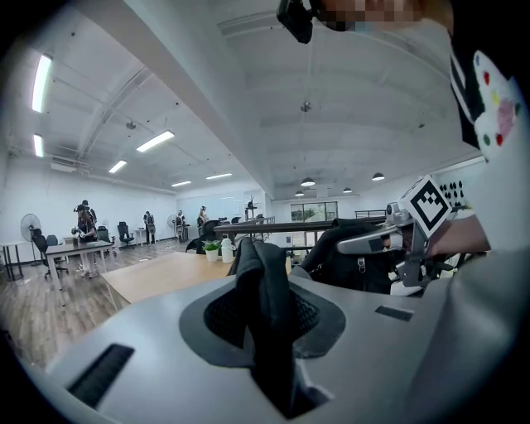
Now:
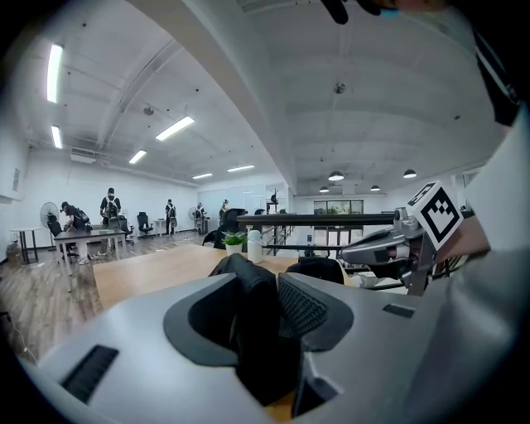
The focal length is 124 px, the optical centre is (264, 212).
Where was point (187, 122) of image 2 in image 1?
[167, 136]
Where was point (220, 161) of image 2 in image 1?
[198, 168]
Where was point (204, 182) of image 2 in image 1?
[182, 189]
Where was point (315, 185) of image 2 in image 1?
[291, 190]
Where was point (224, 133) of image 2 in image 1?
[201, 143]
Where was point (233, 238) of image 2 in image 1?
[210, 246]
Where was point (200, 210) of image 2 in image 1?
[181, 217]
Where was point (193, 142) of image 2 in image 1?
[172, 151]
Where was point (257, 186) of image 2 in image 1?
[235, 193]
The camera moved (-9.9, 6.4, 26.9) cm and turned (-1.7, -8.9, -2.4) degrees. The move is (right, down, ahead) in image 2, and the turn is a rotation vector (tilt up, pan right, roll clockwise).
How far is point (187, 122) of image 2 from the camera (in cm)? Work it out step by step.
In image 1: (167, 136)
Lens distortion: too large to triangulate
Depth ≈ 184.5 cm
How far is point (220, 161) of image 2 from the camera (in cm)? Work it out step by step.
In image 1: (198, 168)
Lens distortion: too large to triangulate
Depth ≈ 538.2 cm
